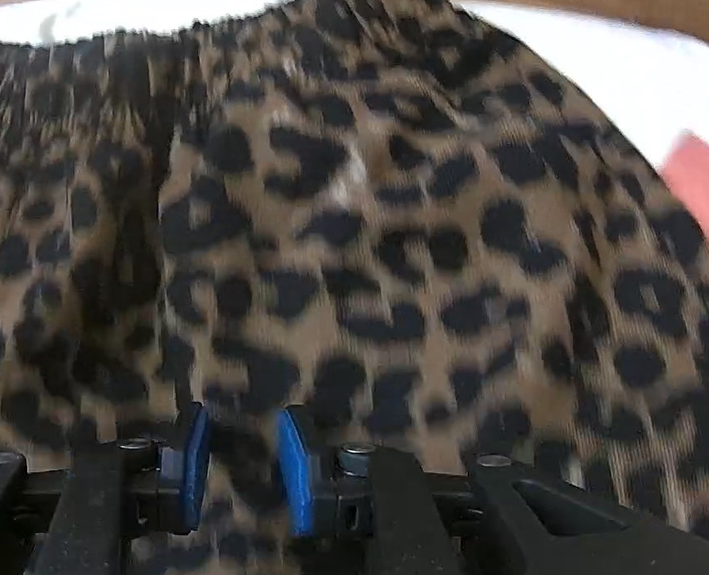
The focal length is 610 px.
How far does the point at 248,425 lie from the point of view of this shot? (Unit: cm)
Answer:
17 cm
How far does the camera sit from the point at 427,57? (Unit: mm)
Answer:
219 mm
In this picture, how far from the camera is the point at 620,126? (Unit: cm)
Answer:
20 cm
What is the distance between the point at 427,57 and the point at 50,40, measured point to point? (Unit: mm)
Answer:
183 mm
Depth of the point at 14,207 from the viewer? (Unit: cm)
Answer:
19 cm
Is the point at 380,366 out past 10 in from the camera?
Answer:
no
